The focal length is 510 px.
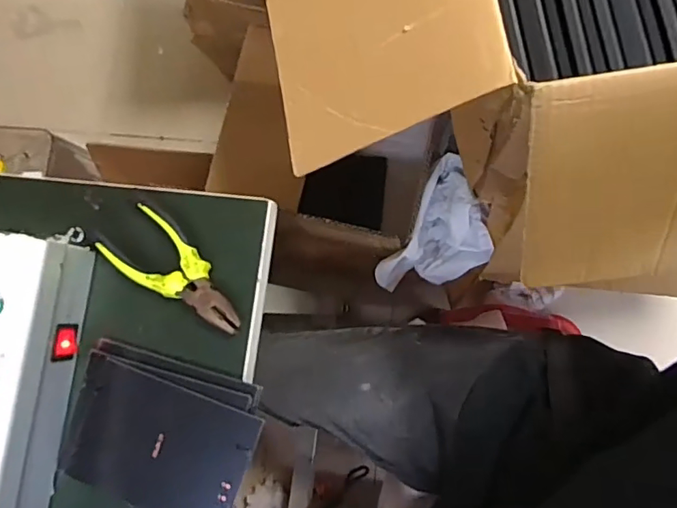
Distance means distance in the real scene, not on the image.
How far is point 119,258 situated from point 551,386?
40.4cm

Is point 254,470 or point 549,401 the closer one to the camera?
point 549,401

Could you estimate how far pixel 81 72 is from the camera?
143.3cm

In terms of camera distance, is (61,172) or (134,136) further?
(134,136)

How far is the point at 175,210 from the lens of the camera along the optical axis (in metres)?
0.465

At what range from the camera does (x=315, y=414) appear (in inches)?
24.63

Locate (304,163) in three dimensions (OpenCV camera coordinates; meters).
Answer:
(-0.026, -0.073, 0.414)

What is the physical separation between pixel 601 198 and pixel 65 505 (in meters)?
0.511

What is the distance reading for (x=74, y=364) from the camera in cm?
46.8

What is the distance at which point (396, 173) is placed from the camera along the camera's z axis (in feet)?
2.977

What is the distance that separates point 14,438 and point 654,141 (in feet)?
1.626

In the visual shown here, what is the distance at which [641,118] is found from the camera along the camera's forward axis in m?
0.308

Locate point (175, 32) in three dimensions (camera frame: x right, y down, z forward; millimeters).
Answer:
(-446, -610, 1443)

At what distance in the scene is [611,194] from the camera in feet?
1.151

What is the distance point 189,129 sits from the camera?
4.684ft

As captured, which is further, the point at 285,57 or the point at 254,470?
the point at 254,470

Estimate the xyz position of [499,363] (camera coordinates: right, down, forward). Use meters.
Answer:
(0.164, 0.111, 0.503)

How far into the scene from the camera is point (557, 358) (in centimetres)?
48.7

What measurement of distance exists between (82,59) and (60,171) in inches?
21.16

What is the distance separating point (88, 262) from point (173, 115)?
3.549 feet

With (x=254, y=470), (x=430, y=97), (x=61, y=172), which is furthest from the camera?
(x=254, y=470)

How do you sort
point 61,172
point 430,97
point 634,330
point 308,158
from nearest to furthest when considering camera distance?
1. point 430,97
2. point 308,158
3. point 634,330
4. point 61,172

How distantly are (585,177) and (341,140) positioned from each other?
7.06 inches
